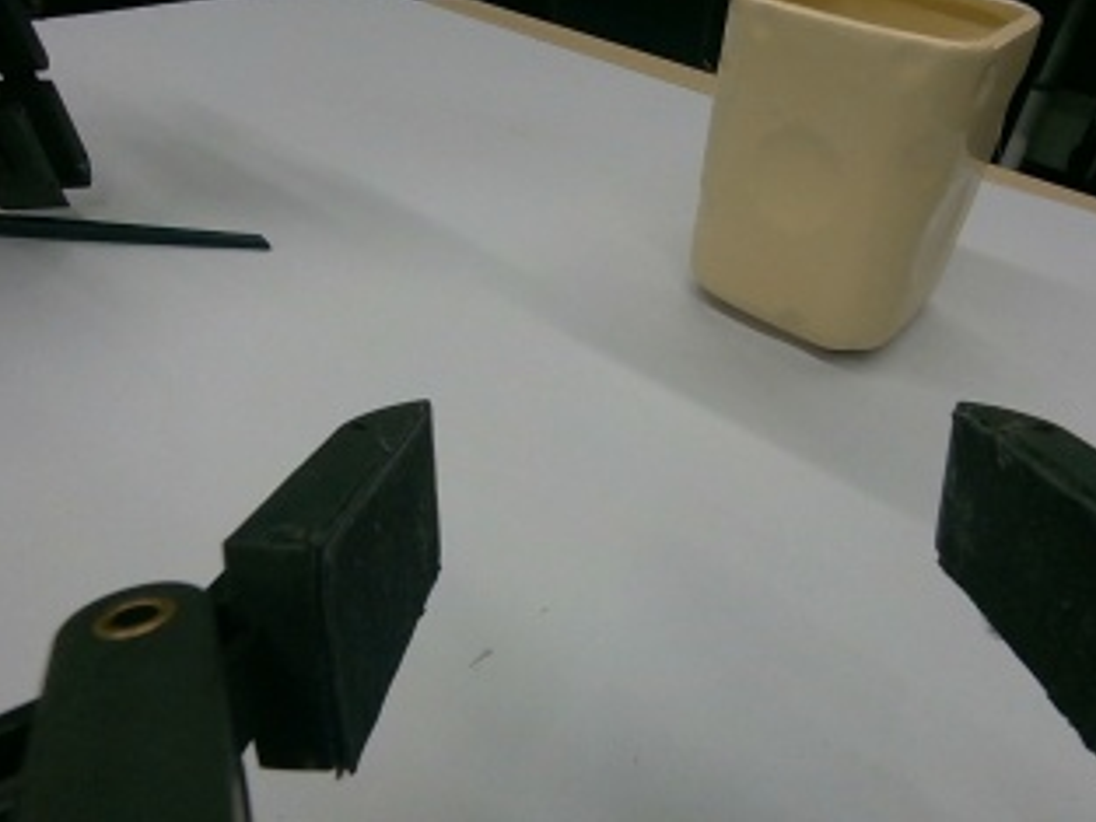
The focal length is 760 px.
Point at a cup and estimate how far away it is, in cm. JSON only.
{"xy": [873, 68], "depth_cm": 21.3}
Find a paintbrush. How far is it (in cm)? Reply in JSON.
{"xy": [120, 236], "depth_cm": 29.5}
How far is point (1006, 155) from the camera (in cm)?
156.2
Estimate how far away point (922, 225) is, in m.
0.241
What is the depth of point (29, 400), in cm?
22.6
